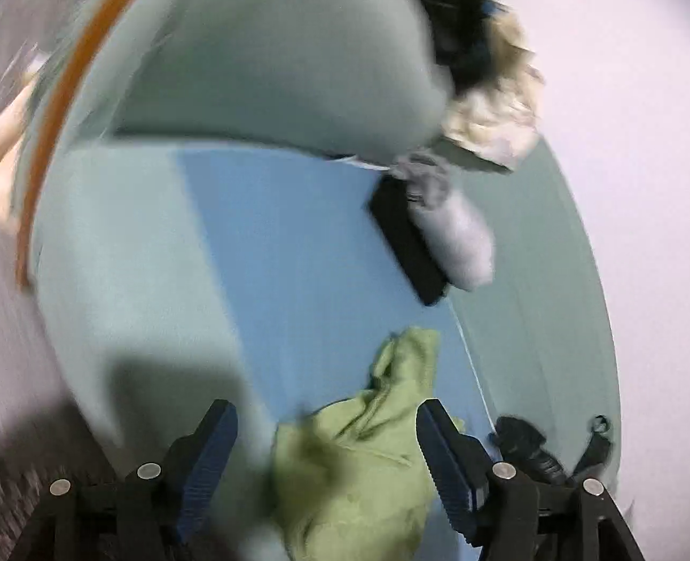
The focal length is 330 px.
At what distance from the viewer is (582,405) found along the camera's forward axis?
1.906 ft

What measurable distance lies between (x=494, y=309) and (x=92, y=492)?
2.311 ft

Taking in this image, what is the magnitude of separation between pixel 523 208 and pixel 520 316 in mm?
226

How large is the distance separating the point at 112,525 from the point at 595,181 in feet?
2.738

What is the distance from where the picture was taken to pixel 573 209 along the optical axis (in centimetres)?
55.6

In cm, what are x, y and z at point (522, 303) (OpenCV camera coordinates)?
(37.4, 4.2, 62.0)

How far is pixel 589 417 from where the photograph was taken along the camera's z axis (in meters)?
0.575

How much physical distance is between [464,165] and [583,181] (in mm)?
281

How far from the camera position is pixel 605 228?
547mm

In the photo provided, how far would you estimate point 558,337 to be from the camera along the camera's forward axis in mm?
597

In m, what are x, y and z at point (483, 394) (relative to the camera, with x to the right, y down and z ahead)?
(0.321, 0.254, 0.677)

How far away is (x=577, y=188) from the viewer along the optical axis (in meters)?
0.567

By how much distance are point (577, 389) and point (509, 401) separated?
17.5cm

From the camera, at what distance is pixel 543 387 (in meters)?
0.620

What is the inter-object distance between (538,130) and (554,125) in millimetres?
49

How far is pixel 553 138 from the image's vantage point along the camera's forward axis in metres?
0.572

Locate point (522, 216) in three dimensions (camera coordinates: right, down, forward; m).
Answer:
(0.365, -0.139, 0.600)

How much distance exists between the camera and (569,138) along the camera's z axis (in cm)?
55.4
